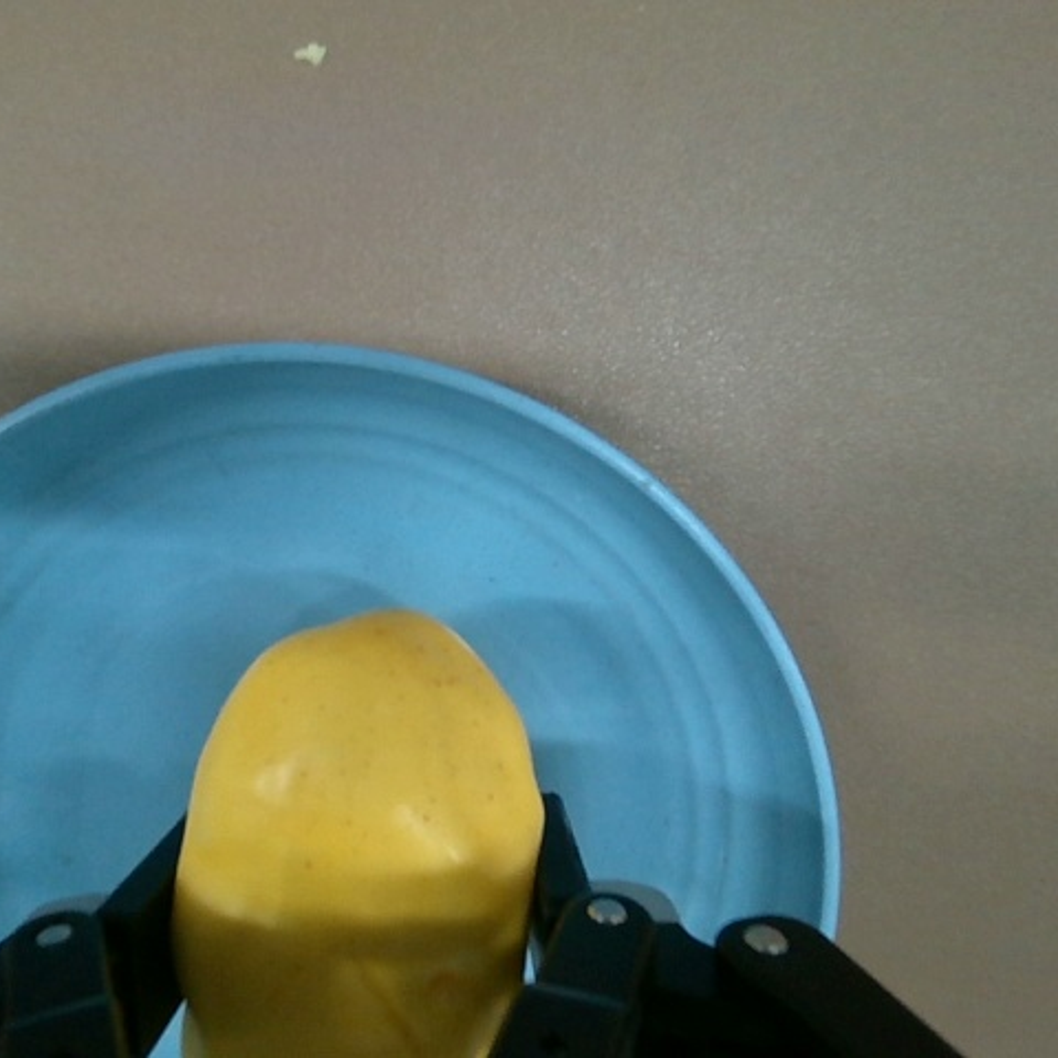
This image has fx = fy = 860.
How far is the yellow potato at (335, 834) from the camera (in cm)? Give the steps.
Physical size ≈ 5.6 cm
Edge pixels: (186, 834), (538, 834)
Size in pixels = 538 − 186 = 352 px
Distance = focal length × physical size / size in pixels = 860 × 5.6 / 352 = 13.7 cm
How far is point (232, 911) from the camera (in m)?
0.12
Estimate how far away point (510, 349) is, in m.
0.16
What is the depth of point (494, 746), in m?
0.14
